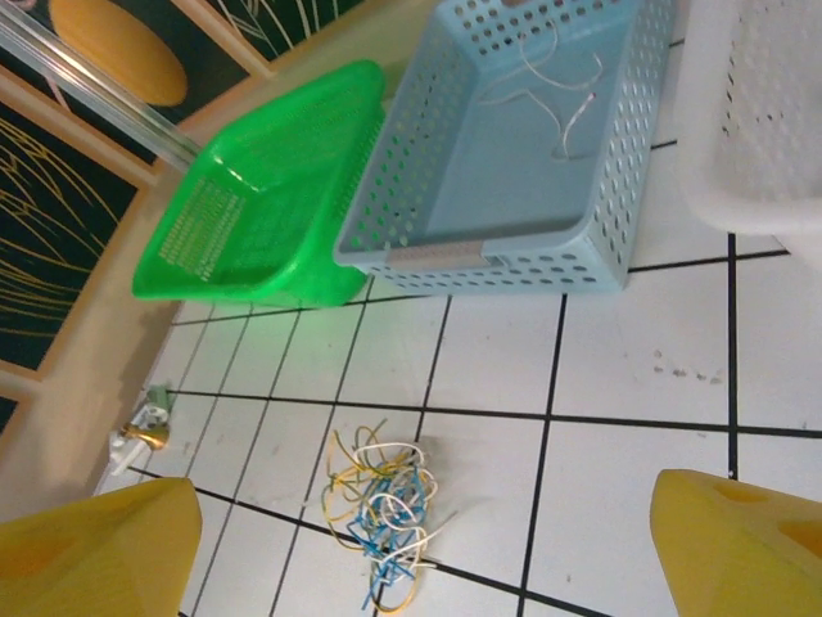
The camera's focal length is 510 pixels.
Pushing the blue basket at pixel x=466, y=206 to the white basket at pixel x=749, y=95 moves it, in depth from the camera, closer
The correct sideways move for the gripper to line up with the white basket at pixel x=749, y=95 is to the right.
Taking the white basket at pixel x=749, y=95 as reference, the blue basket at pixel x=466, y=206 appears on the left side in the photo.
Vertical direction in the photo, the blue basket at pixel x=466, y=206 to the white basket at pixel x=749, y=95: up.
